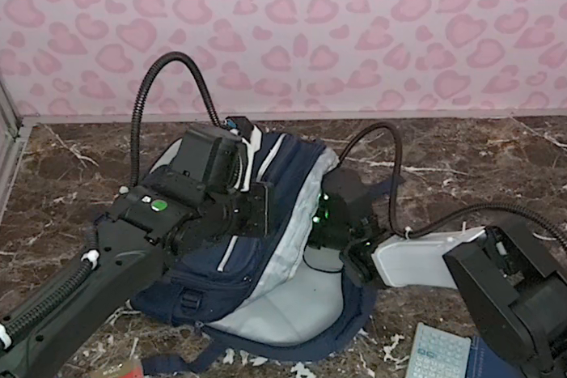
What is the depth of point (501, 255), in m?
0.649
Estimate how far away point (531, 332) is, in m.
0.572
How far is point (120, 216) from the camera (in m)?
0.574
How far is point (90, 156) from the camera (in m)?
1.176
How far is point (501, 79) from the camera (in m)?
1.205
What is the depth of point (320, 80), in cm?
120.6
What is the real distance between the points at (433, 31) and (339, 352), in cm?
60.5
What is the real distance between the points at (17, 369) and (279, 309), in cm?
54.1
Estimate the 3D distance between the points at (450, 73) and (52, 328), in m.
0.945
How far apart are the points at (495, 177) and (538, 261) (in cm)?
55.0
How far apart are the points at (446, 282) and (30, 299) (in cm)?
43.3
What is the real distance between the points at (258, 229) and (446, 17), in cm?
60.5
